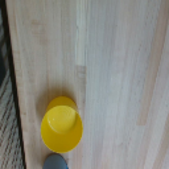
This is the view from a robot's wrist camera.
**Checking: how far is the blue cup located at <54, 161> from my camera right now?**
around 0.516m

**How far is the yellow bowl located at <61, 127> from me, looking through this camera?**
around 0.482m

**Tell me if pixel <62, 43> is farther away than pixel <118, 139>. Write 1 for yes and 0 for no.**
0

**which is nearer, pixel <157, 153> or pixel <32, 12>**
pixel <32, 12>

**Tell me the distance between the camera and pixel <99, 163>.**
around 0.572m

**Where along the depth axis is pixel <157, 116>, counting from the camera?**
around 0.512m

